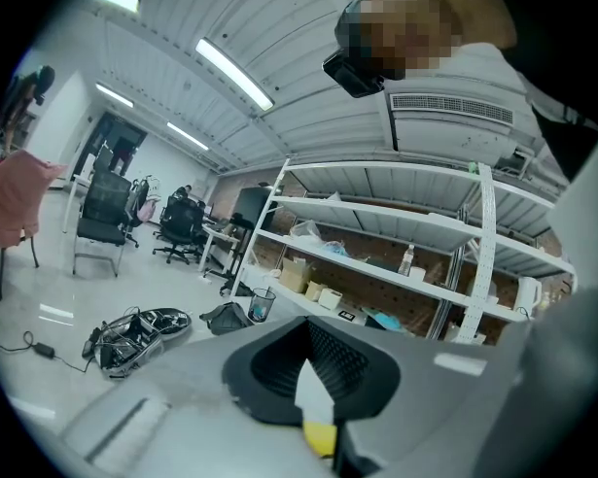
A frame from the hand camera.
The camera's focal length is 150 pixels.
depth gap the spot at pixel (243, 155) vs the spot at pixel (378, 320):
2.68m.
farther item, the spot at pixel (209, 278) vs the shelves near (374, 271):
The spot at pixel (209, 278).
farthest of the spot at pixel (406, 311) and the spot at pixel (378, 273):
The spot at pixel (406, 311).
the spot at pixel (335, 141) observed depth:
2.06m.
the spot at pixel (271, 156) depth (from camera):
3.15m.
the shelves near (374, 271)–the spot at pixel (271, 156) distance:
3.34m.
